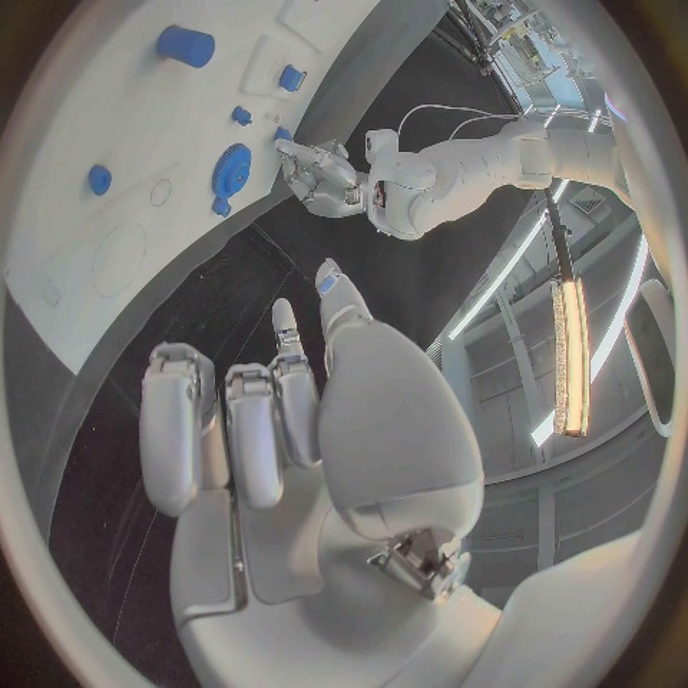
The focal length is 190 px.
What is the distance between the camera and the gear at (230, 168)? (in cm) Answer in a sentence.
It's roughly 16.8cm from the lens.
So how far away from us is pixel (442, 248) in this picture? (in cm) Tell me briefly.
About 97.9cm.
How far into the scene is pixel (228, 295), counting from the camera? (in cm) Tell me briefly.
Roughly 68.6cm from the viewpoint.
